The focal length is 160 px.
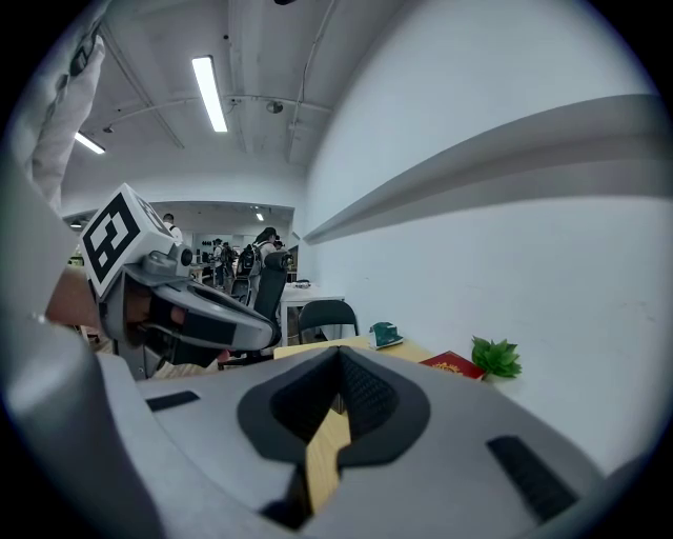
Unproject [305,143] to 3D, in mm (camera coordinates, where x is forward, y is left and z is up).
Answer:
(2277, 569, 2126)

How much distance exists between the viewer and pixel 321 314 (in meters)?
1.155

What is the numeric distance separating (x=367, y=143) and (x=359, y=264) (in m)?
0.842

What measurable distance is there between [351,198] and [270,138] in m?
2.606

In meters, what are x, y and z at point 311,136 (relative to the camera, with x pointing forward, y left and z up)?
(2.093, 0.432, 2.107)

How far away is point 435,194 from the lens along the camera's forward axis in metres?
0.589

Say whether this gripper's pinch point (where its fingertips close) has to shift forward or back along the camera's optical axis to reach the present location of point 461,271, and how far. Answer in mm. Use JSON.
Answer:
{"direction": "forward", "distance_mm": 394}

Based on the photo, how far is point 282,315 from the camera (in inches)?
50.44

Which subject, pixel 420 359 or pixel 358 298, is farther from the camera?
pixel 358 298

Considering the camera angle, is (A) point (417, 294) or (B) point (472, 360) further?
(A) point (417, 294)

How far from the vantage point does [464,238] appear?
48.7 centimetres

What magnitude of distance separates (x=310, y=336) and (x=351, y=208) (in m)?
1.794

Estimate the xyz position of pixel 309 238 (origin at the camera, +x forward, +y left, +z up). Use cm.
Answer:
(280.3, 52.5, 53.8)

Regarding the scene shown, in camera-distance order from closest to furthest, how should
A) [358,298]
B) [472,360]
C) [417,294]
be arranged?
[472,360]
[417,294]
[358,298]

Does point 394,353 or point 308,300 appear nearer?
point 394,353

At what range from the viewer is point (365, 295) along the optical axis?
1.137 metres

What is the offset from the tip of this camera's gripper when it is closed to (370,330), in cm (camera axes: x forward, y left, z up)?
(58.2, -15.2, -22.8)

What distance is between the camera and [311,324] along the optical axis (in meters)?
1.092

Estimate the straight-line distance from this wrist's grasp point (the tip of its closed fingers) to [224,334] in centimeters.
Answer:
8.6

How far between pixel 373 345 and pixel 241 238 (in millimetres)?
5130

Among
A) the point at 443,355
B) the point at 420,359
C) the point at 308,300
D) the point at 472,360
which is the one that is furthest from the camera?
the point at 308,300

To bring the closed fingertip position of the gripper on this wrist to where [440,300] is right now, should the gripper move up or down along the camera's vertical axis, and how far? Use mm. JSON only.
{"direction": "down", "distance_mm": 79}

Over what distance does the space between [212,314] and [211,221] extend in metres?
5.715

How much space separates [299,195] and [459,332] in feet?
10.833

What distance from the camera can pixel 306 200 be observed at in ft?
9.360

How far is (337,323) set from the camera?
117.8cm

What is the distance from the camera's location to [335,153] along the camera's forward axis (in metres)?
1.377
